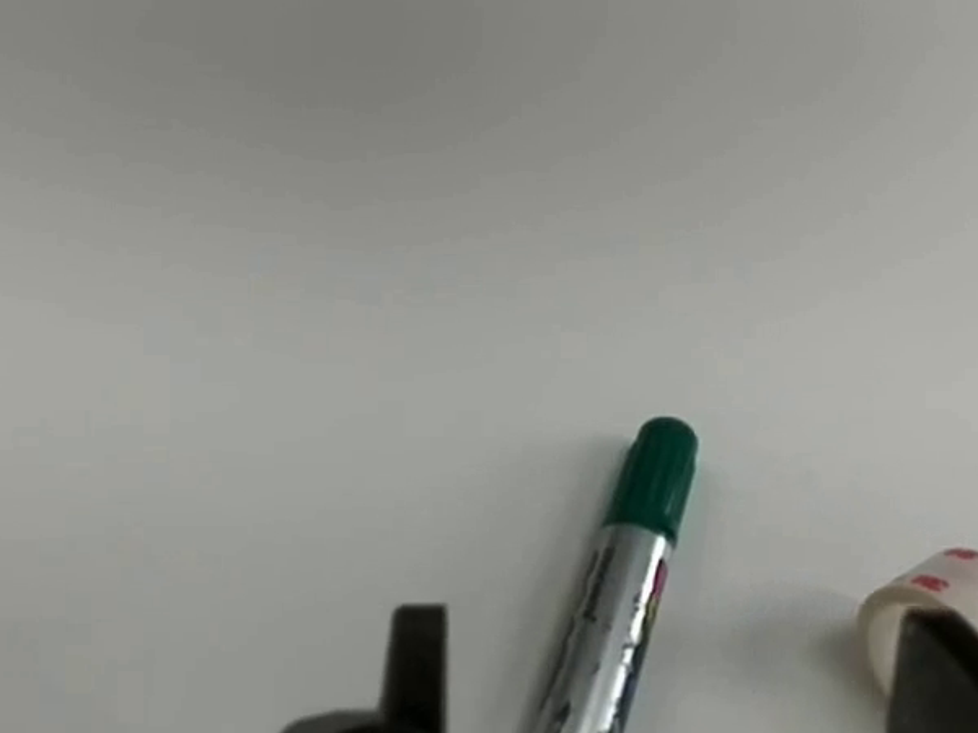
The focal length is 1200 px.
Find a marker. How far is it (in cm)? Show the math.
Pixel: (574, 693)
Opposite edges: (566, 621), (646, 644)
Size in pixels = √((646 - 566)² + (644 - 621)²) = 83 px
Physical size ≈ 1.8 cm
Distance = focal length × physical size / size in pixels = 1200 × 1.8 / 83 = 26.0 cm
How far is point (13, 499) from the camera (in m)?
0.264
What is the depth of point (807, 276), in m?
0.329
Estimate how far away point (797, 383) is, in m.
0.312
